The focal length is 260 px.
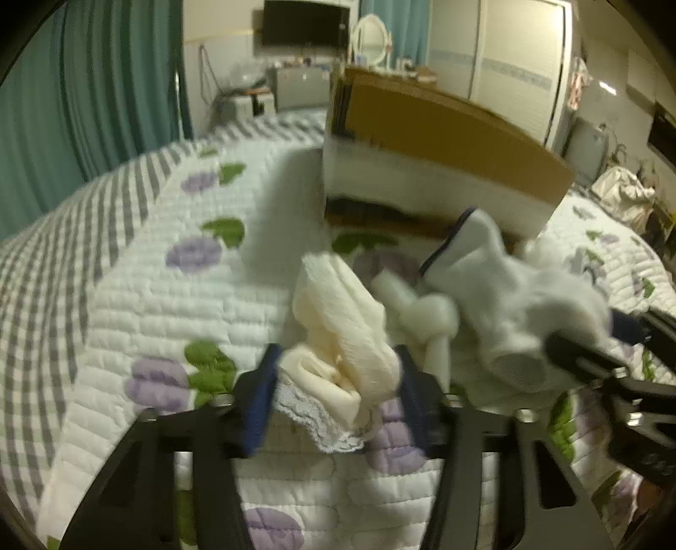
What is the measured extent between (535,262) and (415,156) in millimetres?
123

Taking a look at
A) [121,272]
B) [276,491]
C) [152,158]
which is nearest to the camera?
[276,491]

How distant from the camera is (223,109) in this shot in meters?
1.319

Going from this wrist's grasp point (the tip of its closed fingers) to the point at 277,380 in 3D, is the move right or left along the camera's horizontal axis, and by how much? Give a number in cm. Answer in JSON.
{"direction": "left", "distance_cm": 2.2}

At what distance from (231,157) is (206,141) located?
10.5 centimetres

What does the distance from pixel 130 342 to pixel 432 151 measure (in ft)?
0.731

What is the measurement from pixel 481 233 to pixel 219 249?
17.7cm

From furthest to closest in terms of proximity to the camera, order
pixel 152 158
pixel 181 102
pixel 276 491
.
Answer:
pixel 181 102 > pixel 152 158 > pixel 276 491

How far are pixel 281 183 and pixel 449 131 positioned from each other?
0.154 meters

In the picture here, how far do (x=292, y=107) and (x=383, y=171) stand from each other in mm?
1660

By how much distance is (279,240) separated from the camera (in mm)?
185

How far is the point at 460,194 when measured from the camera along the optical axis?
0.528 feet

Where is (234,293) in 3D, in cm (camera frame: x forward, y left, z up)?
(15.4, 6.2, -0.5)

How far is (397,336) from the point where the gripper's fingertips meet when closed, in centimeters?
4.1

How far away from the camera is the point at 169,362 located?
121 mm

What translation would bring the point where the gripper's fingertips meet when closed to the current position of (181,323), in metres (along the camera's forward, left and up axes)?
(0.006, 0.092, 0.012)

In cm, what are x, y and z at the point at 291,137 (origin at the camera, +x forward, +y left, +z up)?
(28.9, 5.4, 18.4)

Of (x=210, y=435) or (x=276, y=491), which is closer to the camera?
(x=210, y=435)

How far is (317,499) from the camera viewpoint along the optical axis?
0.283 ft

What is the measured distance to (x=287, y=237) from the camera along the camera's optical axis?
7.38 inches

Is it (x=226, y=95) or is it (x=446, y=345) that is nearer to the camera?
(x=446, y=345)

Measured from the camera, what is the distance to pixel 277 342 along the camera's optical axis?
13.7 centimetres

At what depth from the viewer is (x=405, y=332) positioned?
5.89 inches

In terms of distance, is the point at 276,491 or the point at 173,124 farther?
the point at 173,124

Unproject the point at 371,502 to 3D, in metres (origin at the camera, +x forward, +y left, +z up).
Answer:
(0.087, -0.016, -0.098)

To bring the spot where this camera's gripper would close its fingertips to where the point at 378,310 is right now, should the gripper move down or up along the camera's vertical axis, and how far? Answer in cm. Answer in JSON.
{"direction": "up", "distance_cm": 2.3}

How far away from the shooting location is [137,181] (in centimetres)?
22.8
